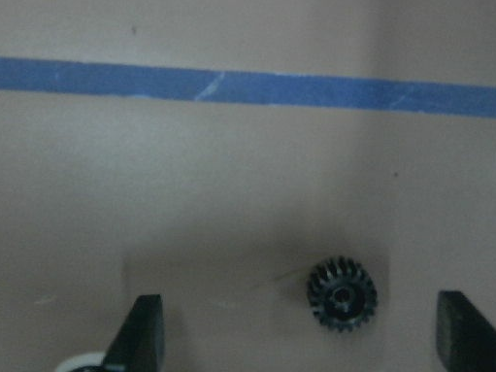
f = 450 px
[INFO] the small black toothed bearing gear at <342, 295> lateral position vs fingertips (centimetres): right 1.4
